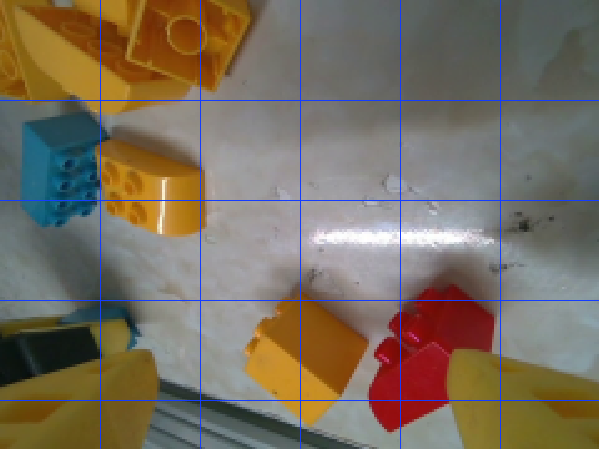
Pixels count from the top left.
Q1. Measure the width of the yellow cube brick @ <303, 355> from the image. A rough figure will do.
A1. 42 mm

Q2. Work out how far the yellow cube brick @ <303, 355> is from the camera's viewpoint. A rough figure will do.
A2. 146 mm

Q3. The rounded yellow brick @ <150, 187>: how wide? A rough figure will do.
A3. 36 mm

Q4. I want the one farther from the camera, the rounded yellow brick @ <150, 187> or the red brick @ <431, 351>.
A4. The rounded yellow brick

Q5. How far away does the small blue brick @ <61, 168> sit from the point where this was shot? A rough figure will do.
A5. 186 mm

